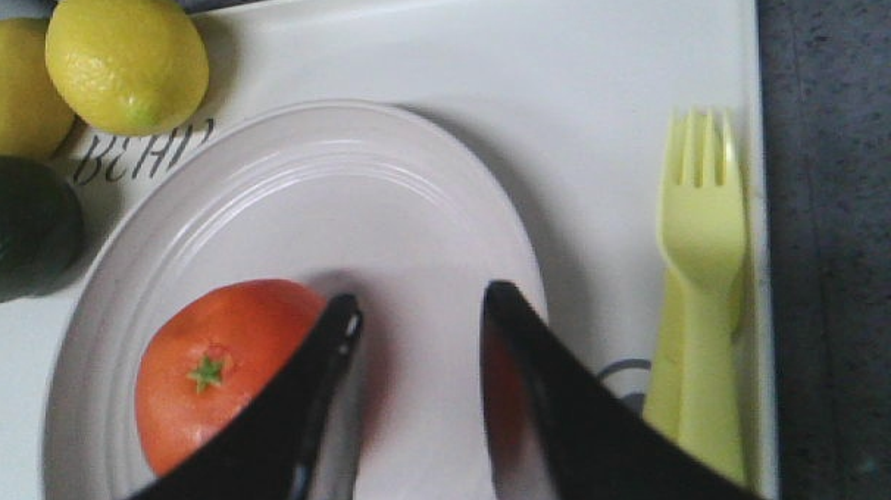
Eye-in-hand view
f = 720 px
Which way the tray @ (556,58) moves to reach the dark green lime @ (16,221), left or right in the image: left.
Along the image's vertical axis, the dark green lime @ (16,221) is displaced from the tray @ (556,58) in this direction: down.
